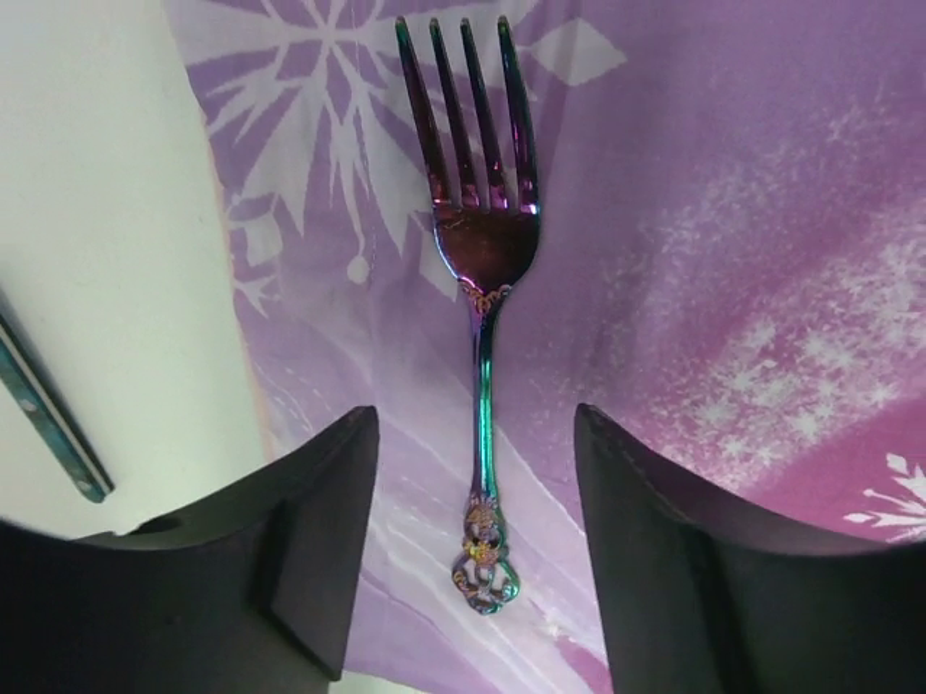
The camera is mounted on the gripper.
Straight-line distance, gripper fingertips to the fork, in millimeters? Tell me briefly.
About 48 millimeters.
